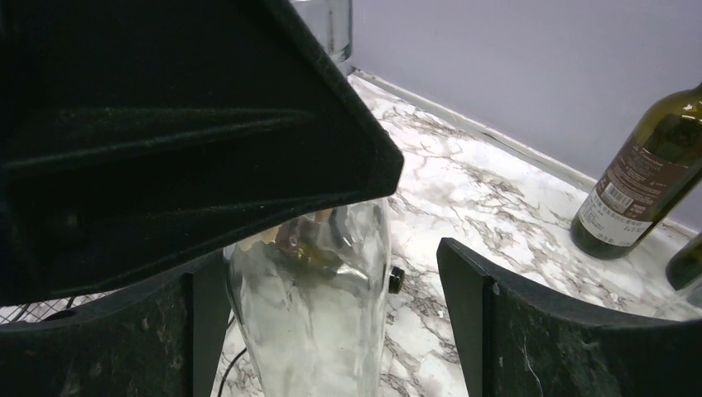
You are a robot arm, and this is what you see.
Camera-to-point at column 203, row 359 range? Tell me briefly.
11.0 cm from the camera.
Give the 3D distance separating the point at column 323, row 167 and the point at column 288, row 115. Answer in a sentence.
I'd say 1.6 cm.
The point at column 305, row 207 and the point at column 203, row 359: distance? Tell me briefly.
6.5 cm
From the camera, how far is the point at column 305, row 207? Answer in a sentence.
I'd estimate 8.4 cm.
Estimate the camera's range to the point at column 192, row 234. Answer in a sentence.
I'd estimate 6.8 cm.
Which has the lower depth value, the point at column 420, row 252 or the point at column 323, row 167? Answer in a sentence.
The point at column 323, row 167 is in front.
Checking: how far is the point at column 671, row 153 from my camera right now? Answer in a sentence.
It's about 33.0 cm away.
